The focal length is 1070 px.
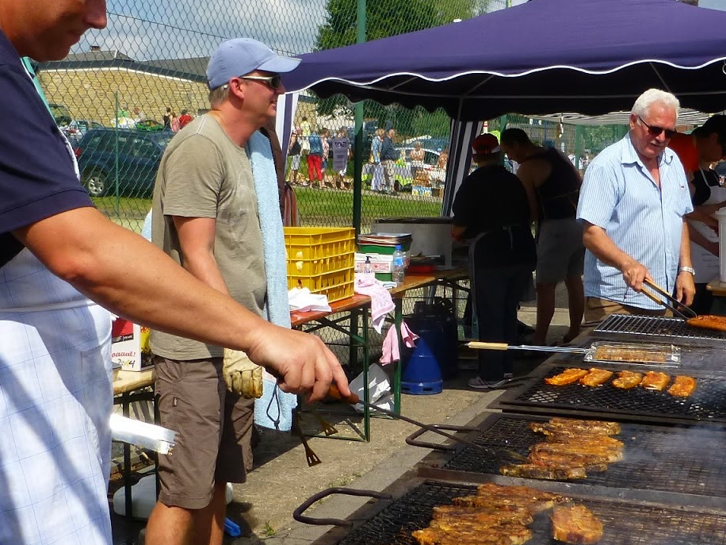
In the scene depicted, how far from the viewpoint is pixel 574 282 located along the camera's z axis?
10.7 m

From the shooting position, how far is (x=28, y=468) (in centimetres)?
226

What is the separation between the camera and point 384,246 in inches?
345

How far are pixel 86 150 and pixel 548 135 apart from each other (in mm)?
22194

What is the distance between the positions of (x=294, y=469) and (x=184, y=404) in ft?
9.84

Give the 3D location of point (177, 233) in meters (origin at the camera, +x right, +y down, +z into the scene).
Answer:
(-0.71, -0.15, 4.07)

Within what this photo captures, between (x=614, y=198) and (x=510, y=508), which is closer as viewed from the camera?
(x=510, y=508)

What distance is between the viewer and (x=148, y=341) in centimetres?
517

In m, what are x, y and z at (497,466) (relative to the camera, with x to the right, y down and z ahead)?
(0.45, 0.65, 3.57)

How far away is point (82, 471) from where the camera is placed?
2.34m

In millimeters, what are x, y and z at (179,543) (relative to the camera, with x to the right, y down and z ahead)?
(-697, 1029, 4052)

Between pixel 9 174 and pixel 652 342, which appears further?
pixel 652 342

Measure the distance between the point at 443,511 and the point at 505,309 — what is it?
6853 millimetres

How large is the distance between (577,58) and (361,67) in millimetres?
1697

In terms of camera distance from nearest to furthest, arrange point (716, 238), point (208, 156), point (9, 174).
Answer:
point (9, 174), point (208, 156), point (716, 238)

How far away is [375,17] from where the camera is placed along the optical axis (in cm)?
1144

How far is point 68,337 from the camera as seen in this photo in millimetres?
2340

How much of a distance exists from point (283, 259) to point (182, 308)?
2698 millimetres

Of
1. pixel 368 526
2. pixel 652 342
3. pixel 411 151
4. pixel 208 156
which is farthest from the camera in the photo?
pixel 411 151

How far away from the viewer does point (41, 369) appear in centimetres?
227

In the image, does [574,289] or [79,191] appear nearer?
[79,191]

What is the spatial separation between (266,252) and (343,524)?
2034 mm

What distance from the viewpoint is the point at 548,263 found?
1063cm
